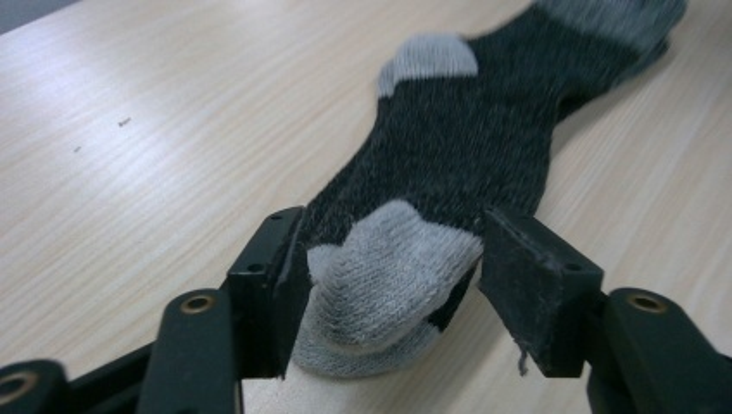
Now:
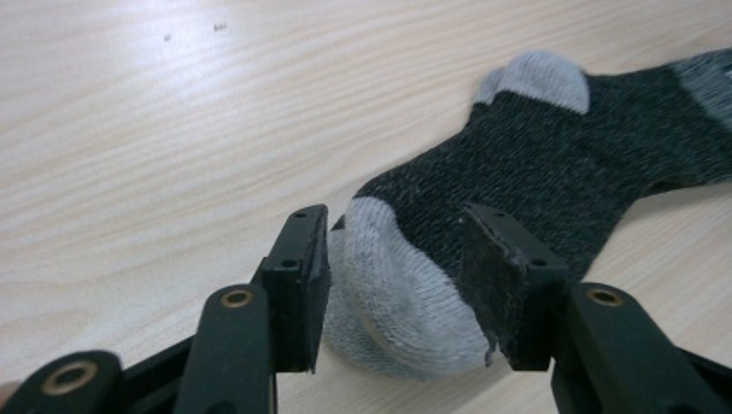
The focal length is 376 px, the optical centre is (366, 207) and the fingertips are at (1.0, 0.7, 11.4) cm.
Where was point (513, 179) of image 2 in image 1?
[440, 158]
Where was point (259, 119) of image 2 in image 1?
[182, 189]
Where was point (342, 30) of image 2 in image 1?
[239, 83]
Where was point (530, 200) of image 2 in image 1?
[463, 164]
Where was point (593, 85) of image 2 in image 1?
[474, 46]
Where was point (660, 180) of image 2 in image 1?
[566, 94]
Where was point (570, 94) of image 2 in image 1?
[457, 61]
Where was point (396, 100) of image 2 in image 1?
[305, 125]
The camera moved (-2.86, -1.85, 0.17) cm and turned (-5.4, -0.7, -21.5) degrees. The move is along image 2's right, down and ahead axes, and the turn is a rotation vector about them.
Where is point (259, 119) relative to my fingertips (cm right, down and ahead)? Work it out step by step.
In image 1: (182, 189)
Lens distortion: small
Corrected for the turn = (182, 189) rotated by (5.4, 0.7, 21.5) degrees = (211, 88)
Disparity in x = 211 - 259 = -48 px
Pixels from centre = 211 - 366 = -155 px
Depth = (focal length · move right - pixels from centre · move ahead) / disparity = (376 · (-2.86) - (-155) · 0.17) / (-48) = (-1075.36 - (-26.35)) / (-48) = -1049.01 / (-48) = 21.9 cm
Right of the camera = (x - centre x) · depth / focal length = (259 - 366) · 21.9 / 376 = -6.2 cm
Down from the camera = (y - centre y) · depth / focal length = (119 - 207) · 21.9 / 376 = -5.1 cm
From the fingertips = (right, down, depth) - fingertips = (-6.2, -5.1, 21.9) - (1.0, 0.7, 11.4) = (-7.2, -5.8, 10.5) cm
Between the fingers? no
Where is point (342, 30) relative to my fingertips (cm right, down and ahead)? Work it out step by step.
In image 1: (239, 83)
Lens distortion: small
Corrected for the turn = (239, 83) rotated by (5.4, 0.7, 21.5) degrees = (302, 4)
Disparity in x = 302 - 342 = -40 px
Pixels from centre = 302 - 366 = -64 px
Depth = (focal length · move right - pixels from centre · move ahead) / disparity = (376 · (-2.86) - (-64) · 0.17) / (-40) = (-1075.36 - (-10.88)) / (-40) = -1064.48 / (-40) = 26.6 cm
Right of the camera = (x - centre x) · depth / focal length = (342 - 366) · 26.6 / 376 = -1.7 cm
Down from the camera = (y - centre y) · depth / focal length = (30 - 207) · 26.6 / 376 = -12.5 cm
From the fingertips = (right, down, depth) - fingertips = (-1.7, -12.5, 26.6) - (1.0, 0.7, 11.4) = (-2.7, -13.2, 15.2) cm
Between the fingers? no
